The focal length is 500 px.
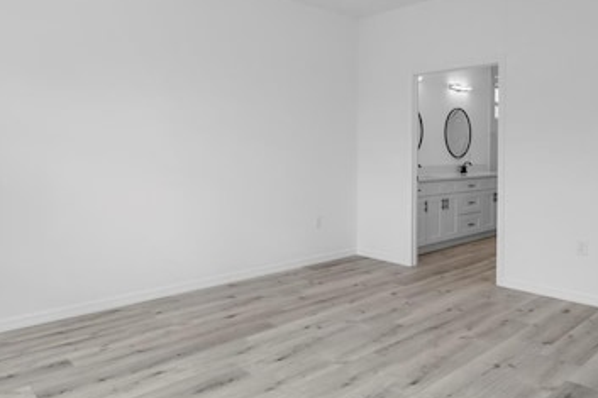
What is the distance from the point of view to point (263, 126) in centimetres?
487

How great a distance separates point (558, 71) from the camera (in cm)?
416

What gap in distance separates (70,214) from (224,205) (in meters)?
1.39

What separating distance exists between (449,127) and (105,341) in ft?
18.6

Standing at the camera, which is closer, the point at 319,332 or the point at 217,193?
the point at 319,332

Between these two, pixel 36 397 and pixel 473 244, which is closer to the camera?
pixel 36 397

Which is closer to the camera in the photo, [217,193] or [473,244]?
[217,193]

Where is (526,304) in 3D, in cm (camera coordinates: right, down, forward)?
(184, 84, 414)

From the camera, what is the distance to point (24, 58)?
332 centimetres

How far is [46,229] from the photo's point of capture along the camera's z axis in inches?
139

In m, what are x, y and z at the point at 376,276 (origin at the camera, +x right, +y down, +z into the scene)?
(0.76, 0.75, 4.95)

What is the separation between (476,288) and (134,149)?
3.21m

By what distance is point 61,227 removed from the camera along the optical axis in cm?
361

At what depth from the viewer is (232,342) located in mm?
3290

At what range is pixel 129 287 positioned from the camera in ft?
13.2

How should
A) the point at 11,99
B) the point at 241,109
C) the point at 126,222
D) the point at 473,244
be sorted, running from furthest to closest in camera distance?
1. the point at 473,244
2. the point at 241,109
3. the point at 126,222
4. the point at 11,99

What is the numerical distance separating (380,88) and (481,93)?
10.3 ft

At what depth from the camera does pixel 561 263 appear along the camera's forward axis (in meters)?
4.28

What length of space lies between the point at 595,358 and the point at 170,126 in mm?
3444

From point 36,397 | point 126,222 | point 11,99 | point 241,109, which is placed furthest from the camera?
point 241,109

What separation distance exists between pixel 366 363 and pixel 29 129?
8.92 feet

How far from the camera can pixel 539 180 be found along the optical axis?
438cm

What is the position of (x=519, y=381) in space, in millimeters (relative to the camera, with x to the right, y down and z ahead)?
(1179, 969, 2770)
